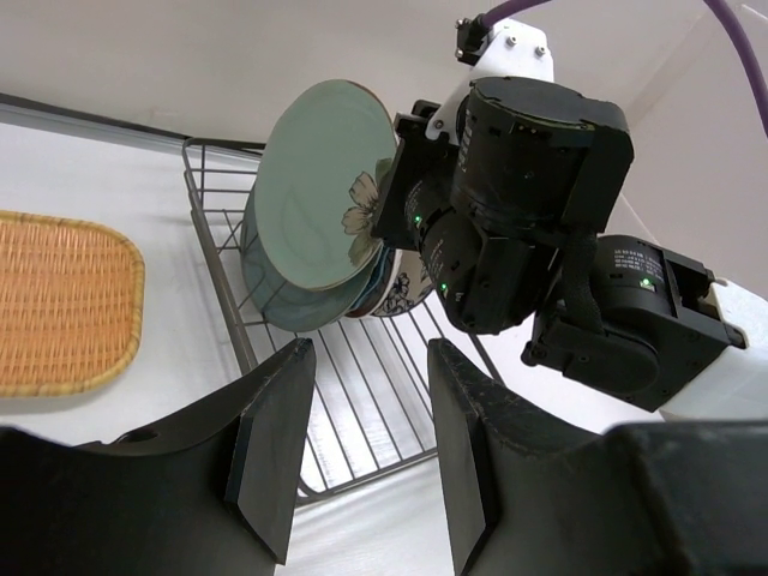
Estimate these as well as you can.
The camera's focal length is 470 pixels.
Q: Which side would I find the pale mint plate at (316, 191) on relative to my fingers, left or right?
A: left
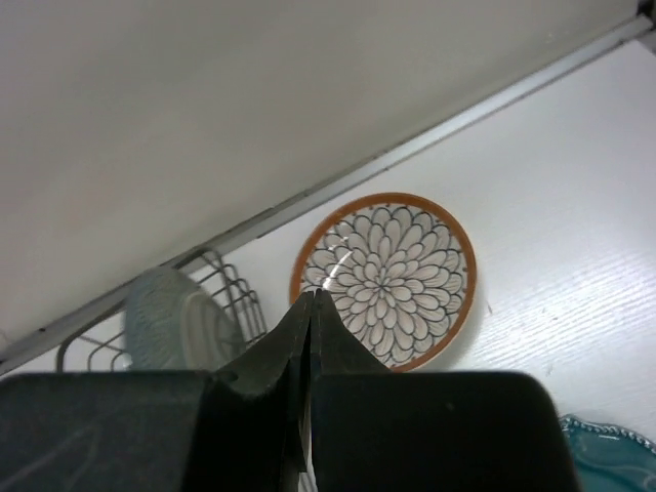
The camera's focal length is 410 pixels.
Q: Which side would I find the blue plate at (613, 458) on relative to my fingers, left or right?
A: right
